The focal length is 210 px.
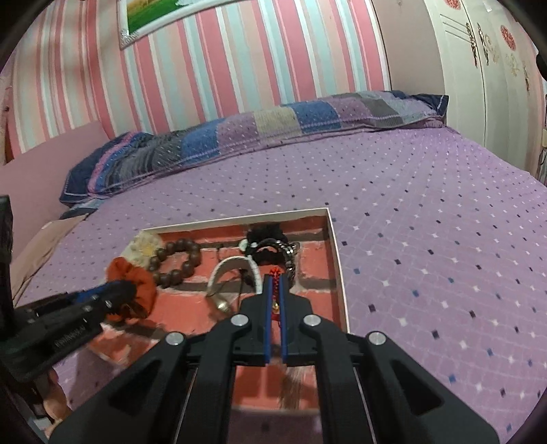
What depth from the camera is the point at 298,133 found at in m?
0.763

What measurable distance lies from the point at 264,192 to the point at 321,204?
14.2cm

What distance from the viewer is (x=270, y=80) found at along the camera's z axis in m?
1.169

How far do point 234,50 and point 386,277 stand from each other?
152.9 centimetres

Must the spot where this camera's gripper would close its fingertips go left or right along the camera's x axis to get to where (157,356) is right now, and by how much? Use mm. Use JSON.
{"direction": "left", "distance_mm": 42}

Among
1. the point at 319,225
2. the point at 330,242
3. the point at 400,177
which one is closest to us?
the point at 330,242

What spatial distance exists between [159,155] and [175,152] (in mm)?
89

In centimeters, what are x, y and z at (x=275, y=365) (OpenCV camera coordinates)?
(0.1, 12.3, 15.4)

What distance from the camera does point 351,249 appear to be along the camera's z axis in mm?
255

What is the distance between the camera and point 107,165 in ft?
2.955

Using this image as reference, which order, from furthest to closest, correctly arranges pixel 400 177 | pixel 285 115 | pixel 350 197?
pixel 285 115 > pixel 400 177 > pixel 350 197

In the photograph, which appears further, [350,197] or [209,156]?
[209,156]

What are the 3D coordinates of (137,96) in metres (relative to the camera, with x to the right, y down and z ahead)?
(-1.045, -0.983, 1.138)

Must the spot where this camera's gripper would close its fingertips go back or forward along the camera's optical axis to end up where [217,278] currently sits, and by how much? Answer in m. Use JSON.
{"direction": "forward", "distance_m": 0.086}

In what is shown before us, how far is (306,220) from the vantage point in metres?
0.294

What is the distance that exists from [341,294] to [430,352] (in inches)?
4.24

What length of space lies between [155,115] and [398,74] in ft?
5.835

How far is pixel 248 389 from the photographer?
13.7cm

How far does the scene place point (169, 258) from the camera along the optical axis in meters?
0.311

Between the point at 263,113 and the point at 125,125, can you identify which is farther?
the point at 125,125

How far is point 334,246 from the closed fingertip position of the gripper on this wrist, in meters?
0.120

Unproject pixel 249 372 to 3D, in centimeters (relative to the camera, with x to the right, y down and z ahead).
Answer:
(-2.2, 13.0, 15.1)

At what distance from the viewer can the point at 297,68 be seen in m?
1.119

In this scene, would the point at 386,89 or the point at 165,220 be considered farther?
the point at 386,89

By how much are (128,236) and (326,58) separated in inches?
59.32

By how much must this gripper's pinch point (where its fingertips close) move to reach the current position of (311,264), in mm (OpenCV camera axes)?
(43, 12, 118)

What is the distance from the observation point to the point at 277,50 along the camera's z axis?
1047mm
